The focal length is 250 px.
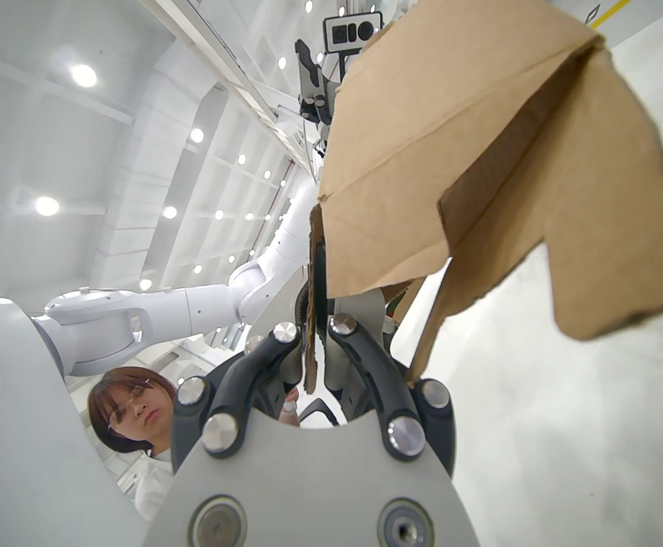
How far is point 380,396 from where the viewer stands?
65mm

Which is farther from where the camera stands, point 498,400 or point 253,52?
point 253,52

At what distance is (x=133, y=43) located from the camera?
124.98 inches

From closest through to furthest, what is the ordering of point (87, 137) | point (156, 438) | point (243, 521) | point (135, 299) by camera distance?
point (243, 521) → point (135, 299) → point (156, 438) → point (87, 137)

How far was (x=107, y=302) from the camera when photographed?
372 millimetres

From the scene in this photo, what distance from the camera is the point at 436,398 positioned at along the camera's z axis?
68 mm

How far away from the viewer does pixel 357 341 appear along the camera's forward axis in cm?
8.0

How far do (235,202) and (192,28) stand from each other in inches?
126.50

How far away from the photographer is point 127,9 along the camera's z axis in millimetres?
2833

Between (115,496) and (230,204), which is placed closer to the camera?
(115,496)

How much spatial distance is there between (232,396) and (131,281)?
5537 millimetres

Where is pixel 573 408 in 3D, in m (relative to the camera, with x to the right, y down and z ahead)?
(0.198, 0.112, 0.171)

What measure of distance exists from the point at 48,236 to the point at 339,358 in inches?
195.17

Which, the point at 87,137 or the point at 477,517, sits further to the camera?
the point at 87,137

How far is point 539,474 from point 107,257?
5236 mm

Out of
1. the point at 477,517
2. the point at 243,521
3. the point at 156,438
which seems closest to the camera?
the point at 243,521

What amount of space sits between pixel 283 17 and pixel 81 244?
5074mm

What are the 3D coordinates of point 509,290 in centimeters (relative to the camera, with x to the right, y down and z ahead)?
(23.9, 3.2, 29.8)

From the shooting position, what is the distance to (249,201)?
244.36 inches

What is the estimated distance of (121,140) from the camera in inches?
142.74

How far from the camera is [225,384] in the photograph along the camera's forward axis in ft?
0.23

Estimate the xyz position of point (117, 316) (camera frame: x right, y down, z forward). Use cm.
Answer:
(-31.9, 8.1, 38.0)
